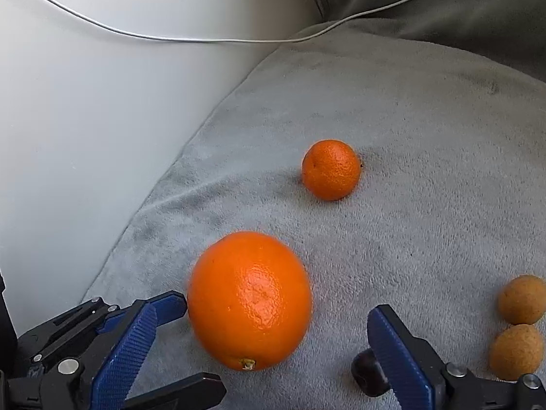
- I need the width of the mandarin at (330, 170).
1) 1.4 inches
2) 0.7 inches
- 1
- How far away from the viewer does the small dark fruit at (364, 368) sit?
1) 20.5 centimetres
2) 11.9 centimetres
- 2
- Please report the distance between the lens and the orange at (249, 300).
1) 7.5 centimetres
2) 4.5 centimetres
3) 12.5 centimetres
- 3
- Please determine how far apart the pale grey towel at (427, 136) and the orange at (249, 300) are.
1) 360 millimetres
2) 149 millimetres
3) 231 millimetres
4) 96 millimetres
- 2
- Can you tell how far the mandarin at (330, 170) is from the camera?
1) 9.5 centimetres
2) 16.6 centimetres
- 2
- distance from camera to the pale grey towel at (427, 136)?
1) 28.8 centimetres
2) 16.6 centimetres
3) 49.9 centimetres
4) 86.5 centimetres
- 2
